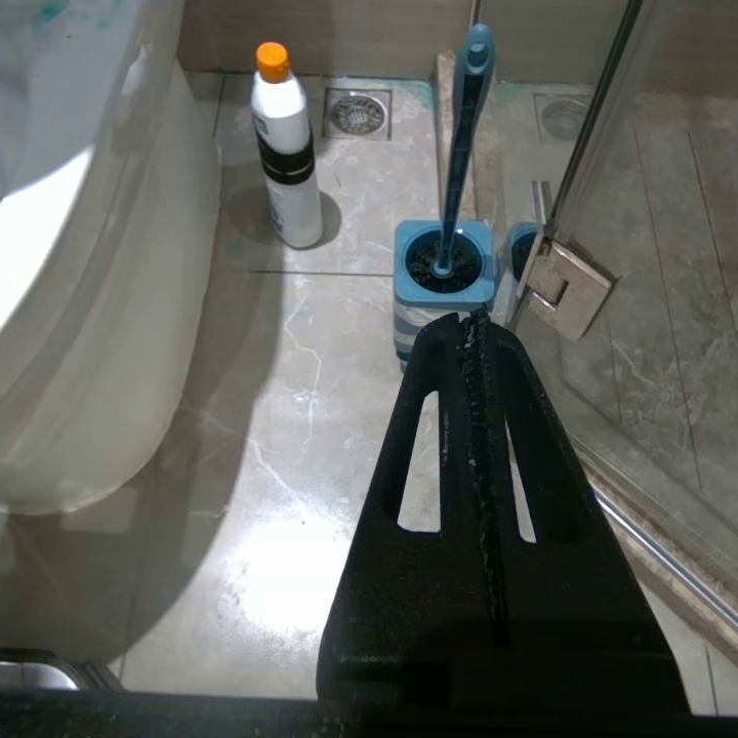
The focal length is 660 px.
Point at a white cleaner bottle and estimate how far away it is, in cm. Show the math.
Position in the image: (281, 119)
Endpoints: (260, 149), (311, 141)
Apparent size = √((311 - 260)² + (149 - 141)²) = 52 px
Real size ≈ 5.5 cm
Depth = focal length · real size / apparent size = 660 · 5.5 / 52 = 69.8 cm
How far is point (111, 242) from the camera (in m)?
0.451
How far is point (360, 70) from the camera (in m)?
0.956
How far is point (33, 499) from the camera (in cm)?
62.6
